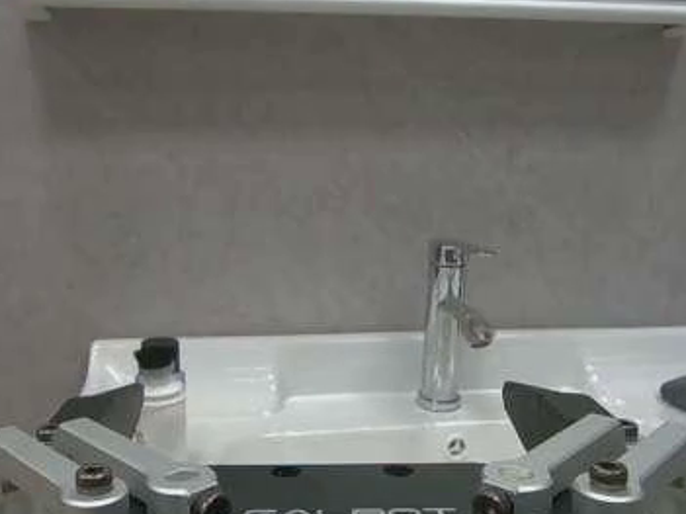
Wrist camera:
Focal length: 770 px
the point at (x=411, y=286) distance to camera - 93.9 centimeters
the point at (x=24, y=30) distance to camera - 81.6 centimeters
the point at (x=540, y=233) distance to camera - 95.9 centimeters
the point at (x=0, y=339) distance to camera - 86.2 centimeters
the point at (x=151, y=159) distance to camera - 86.1 centimeters
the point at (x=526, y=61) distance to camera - 92.4 centimeters
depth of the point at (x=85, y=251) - 86.3 centimeters
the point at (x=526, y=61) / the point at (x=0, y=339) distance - 70.0 centimeters
